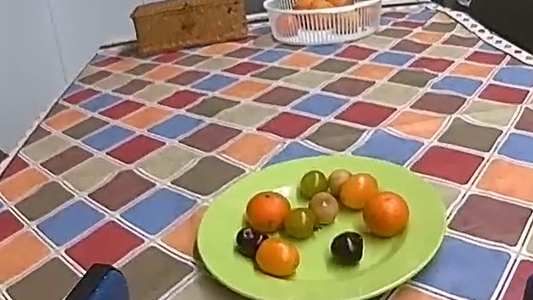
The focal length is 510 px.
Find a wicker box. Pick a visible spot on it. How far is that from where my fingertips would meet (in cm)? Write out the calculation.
Where the fingertips would meet: pixel (325, 260), depth ≈ 13.1 cm
Wicker box: pixel (210, 16), depth ≈ 107.6 cm
Ahead = object depth - fingertip depth = 107.6 - 13.1 = 94.5 cm
Right of the fingertips ≈ -25.4 cm
Down from the fingertips ≈ -28.2 cm
Straight-line distance = sqrt(ahead^2 + right^2 + down^2) = sqrt(94.5^2 + (-25.4)^2 + (-28.2)^2) = 101.8 cm
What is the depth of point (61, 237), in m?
0.473
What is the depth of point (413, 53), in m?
0.913
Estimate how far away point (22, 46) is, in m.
1.607
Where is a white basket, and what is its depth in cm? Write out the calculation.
Pixel: (356, 20)
Opposite edges: (269, 19), (381, 11)
Apparent size = sqrt((381 - 269)^2 + (19 - 11)^2) = 112 px
Real size ≈ 23.3 cm
Depth = focal length * real size / apparent size = 510 * 23.3 / 112 = 106.1 cm
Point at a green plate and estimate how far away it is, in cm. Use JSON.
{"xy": [320, 283], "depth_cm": 37.9}
